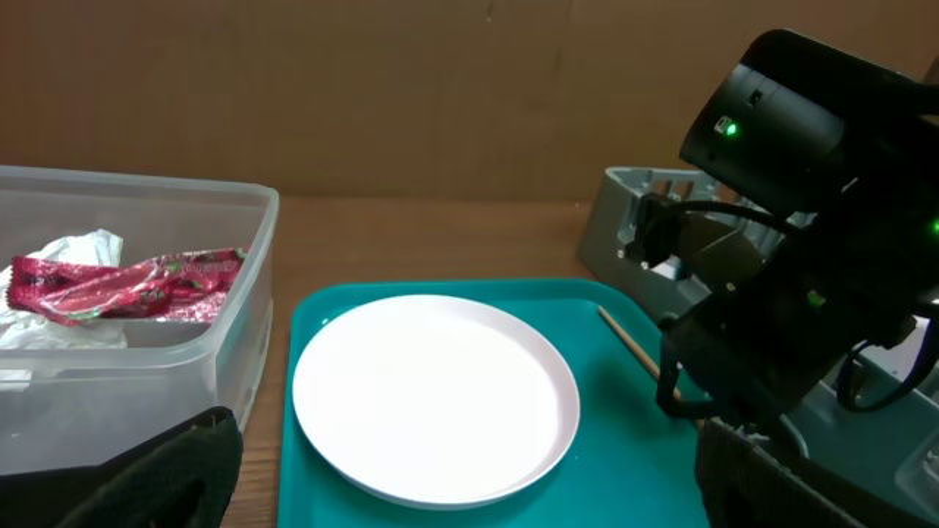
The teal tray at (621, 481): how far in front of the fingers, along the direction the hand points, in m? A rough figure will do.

0.13 m along the approach axis.

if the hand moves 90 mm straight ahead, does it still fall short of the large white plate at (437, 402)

yes

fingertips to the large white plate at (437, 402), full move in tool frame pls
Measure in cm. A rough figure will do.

In the end effector's frame, the offset from the fingertips to the large white plate at (437, 402) is 2 cm to the left, 15 cm down and 18 cm forward.

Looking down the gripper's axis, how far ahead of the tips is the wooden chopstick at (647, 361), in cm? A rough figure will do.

About 25 cm.

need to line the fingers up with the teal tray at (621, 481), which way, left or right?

For the teal tray at (621, 481), it's right.

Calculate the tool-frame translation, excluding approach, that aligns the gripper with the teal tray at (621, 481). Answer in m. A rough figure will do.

To center the teal tray at (621, 481) on the tool axis, the gripper moves 0.09 m to the right and 0.18 m down.

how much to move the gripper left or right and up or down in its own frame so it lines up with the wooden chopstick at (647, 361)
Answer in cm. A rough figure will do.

To center the wooden chopstick at (647, 361) on the tool axis, the gripper moves 15 cm to the right and 17 cm down.

